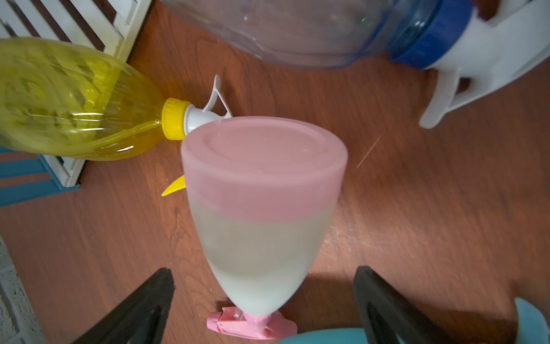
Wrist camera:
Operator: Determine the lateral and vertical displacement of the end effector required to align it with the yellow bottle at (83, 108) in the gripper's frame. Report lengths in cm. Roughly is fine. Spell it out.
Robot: Left by thirteen centimetres, up by six centimetres
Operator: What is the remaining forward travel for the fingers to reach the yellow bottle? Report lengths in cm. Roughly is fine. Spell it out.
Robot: Eight centimetres
